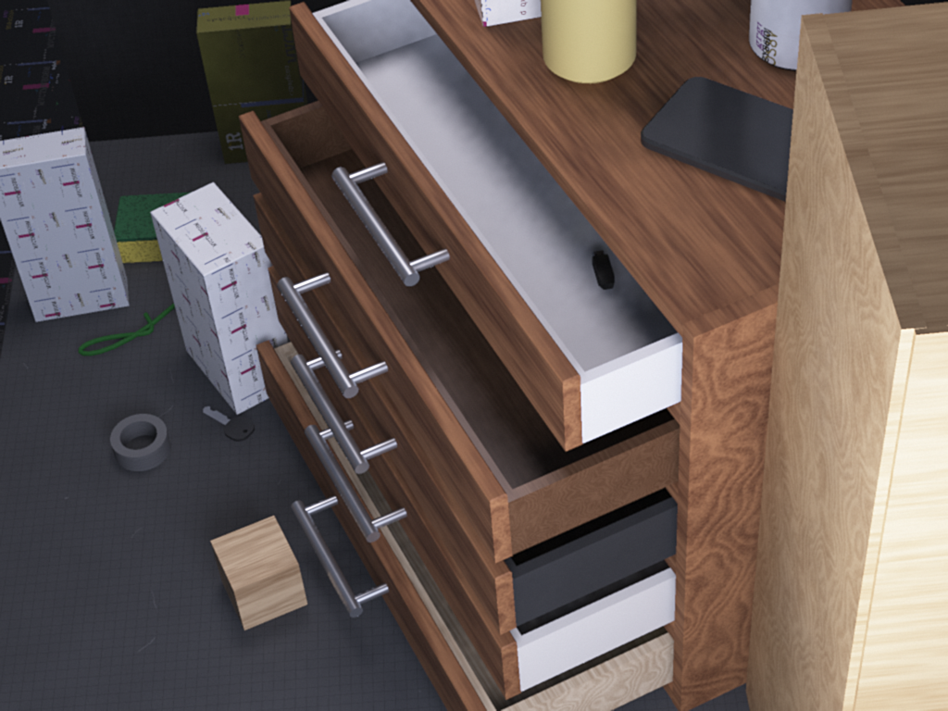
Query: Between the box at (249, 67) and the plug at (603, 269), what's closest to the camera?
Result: The plug.
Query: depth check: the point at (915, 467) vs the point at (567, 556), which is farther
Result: The point at (567, 556).
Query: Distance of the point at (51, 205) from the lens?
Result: ~1.62 m.
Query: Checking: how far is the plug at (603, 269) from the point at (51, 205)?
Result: ~0.60 m.
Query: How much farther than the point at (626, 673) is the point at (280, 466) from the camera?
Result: ~0.22 m.
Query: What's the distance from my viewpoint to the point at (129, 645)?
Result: ~1.47 m.
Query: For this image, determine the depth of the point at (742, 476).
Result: ~1.22 m.
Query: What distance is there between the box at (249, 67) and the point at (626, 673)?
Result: ~0.72 m.
